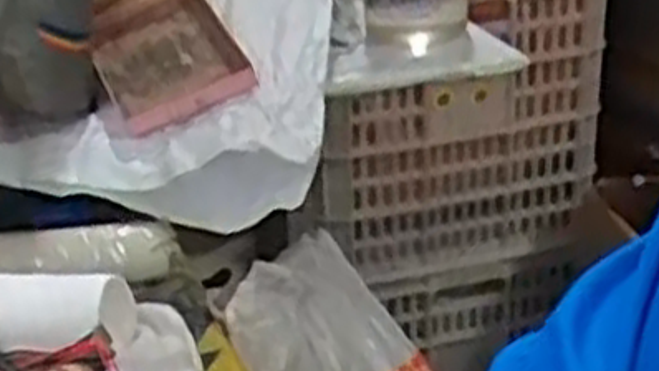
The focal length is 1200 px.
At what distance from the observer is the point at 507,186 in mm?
1625

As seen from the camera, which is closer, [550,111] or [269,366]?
[269,366]

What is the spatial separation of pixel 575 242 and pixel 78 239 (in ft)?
3.148

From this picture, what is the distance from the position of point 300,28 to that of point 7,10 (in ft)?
0.836

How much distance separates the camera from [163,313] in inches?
29.31

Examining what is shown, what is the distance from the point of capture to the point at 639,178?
4.909 feet

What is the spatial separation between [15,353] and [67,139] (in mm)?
242

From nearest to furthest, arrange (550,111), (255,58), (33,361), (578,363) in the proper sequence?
(578,363) → (33,361) → (255,58) → (550,111)

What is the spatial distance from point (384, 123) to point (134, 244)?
0.745 metres

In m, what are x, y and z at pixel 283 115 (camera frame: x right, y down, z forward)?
(-0.034, -0.051, 0.882)

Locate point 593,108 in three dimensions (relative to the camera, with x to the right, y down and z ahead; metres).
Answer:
(0.344, -0.100, 1.609)

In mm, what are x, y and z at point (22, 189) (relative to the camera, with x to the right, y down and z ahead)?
(-215, 3, 826)

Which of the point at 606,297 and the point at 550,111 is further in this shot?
the point at 550,111

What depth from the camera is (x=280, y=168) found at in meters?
0.848

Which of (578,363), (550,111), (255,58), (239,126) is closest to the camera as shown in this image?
(578,363)

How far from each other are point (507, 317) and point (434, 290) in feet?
0.369

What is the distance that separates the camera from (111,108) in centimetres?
92.1

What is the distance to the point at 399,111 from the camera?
1.536 meters

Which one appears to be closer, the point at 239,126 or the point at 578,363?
the point at 578,363

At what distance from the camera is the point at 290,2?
1050 millimetres

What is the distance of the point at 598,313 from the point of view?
0.335 metres

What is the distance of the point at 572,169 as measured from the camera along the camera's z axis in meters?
1.628

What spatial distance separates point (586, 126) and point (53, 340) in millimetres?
1038
